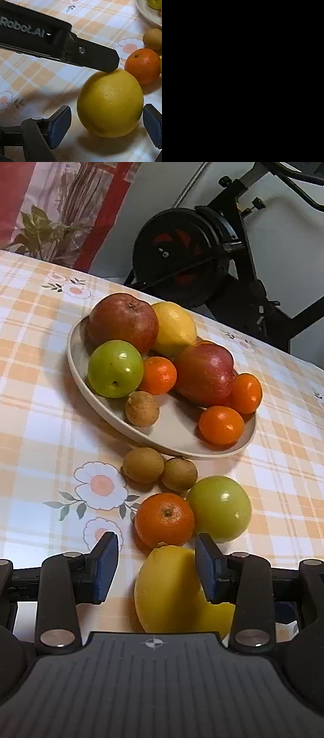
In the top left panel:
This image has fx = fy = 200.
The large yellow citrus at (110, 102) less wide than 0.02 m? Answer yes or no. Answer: no
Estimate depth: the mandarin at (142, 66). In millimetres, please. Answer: 190 mm
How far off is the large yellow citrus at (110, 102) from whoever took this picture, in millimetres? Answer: 129 mm
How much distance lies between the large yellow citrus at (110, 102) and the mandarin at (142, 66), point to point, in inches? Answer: 3 in
